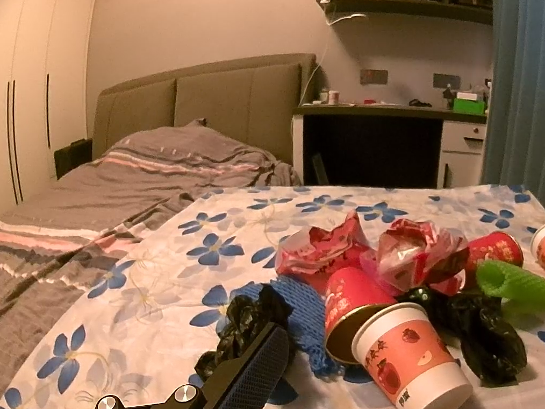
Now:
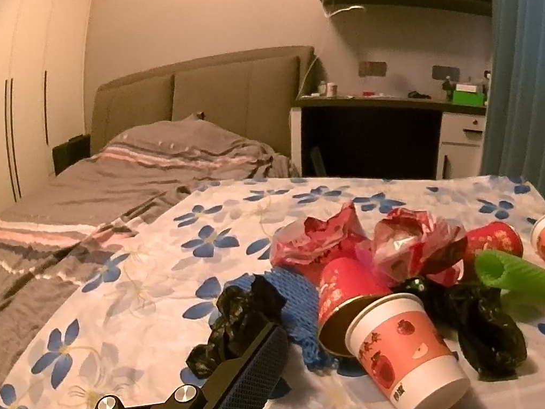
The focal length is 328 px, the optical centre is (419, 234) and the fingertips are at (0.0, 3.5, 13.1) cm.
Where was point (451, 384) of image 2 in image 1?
[454, 390]
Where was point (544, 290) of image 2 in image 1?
[544, 298]
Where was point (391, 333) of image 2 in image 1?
[396, 341]
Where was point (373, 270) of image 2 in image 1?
[377, 279]
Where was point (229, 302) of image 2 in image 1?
[239, 311]
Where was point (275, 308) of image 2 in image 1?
[282, 316]
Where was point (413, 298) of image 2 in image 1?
[417, 308]
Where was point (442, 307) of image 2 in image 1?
[445, 315]
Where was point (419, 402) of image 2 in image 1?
[423, 407]
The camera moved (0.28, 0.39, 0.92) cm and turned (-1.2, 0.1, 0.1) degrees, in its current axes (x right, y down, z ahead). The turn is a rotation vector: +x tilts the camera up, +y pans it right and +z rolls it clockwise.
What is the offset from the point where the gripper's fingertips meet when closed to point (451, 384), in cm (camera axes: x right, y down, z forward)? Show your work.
Same point in image 1: (454, 390)
Lens distortion: too large to triangulate
Estimated depth ≈ 19.5 cm
Right of the camera ≈ 2.0 cm
Down from the camera ≈ 9.6 cm
Offset = (right, down, depth) - fingertips = (2.0, 9.6, 19.5) - (0.0, 3.5, 13.1) = (2.0, 6.1, 6.4) cm
If I closed now, would that point be between the fingertips? no
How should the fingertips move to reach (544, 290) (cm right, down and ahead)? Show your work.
Same point in image 1: (544, 298)
Lens distortion: small
Corrected for the turn = (544, 298) rotated by (1.2, -0.1, -0.1) degrees = (543, 291)
Shift in x = 543 - 544 = -1 px, too small to triangulate
Estimated depth ≈ 34.3 cm
Right of the camera ≈ 13.8 cm
Down from the camera ≈ 6.2 cm
Offset = (right, down, depth) - fingertips = (13.8, 6.2, 34.3) - (0.0, 3.5, 13.1) = (13.8, 2.7, 21.2) cm
If I closed now, would that point be between the fingertips? no
